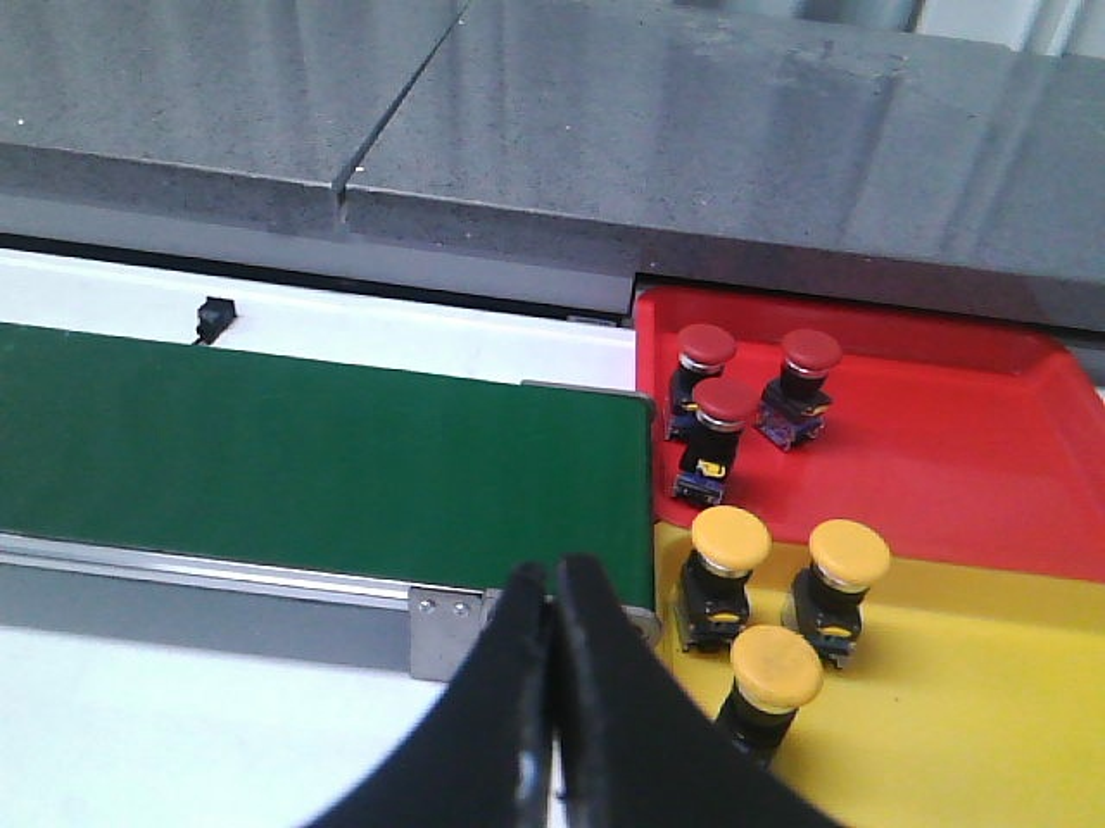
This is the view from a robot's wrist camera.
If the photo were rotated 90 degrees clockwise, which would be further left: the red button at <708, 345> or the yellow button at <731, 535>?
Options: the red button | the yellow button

the yellow button

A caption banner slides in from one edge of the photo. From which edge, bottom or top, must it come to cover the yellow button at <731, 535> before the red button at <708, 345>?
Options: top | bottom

bottom

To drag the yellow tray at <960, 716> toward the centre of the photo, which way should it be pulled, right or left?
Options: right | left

left

